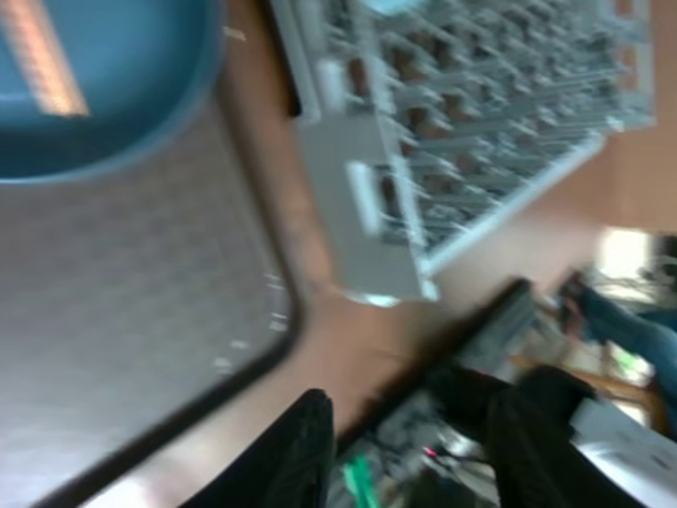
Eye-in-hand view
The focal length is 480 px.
Prompt: Robot, how far up or down in your own frame do you need to shift to line up with the blue plate at x=137, y=25? Answer in a sentence.
Response: The up/down offset of the blue plate at x=137, y=25 from the tool axis, in the gripper's own frame, is 66 mm up.

